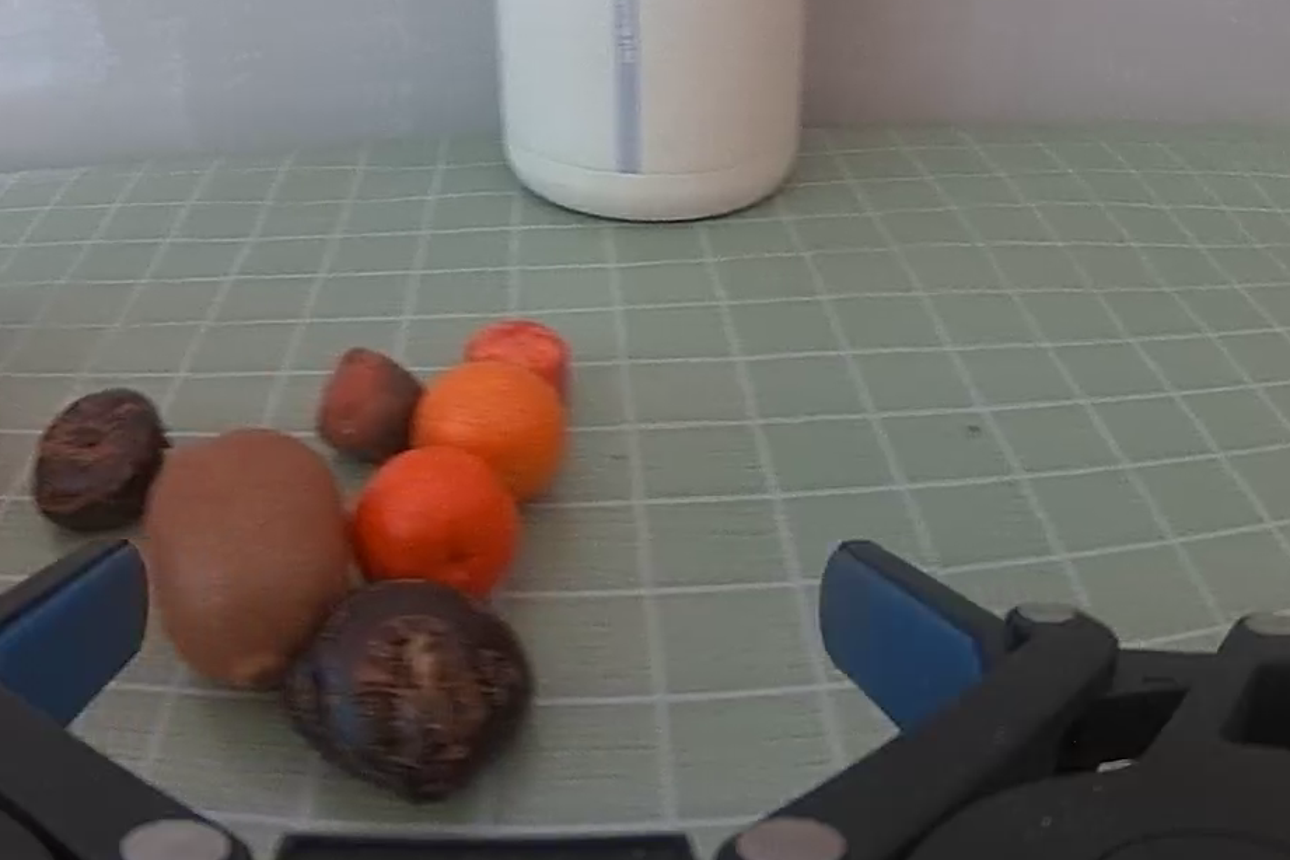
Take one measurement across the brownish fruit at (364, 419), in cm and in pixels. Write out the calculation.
Actual size ≈ 3.2 cm
Opposite edges: (352, 462), (383, 353)
Size in the image = sqrt((383 - 352)^2 + (462 - 353)^2) = 113 px
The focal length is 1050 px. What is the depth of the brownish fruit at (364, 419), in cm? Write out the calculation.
Depth = focal length * actual size / size in the image = 1050 * 3.2 / 113 = 29.7 cm
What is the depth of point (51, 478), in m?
0.266
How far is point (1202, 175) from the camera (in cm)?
43.0
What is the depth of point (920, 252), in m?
0.383
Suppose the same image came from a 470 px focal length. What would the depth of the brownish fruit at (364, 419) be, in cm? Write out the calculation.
Depth = focal length * actual size / size in the image = 470 * 3.2 / 113 = 13.3 cm
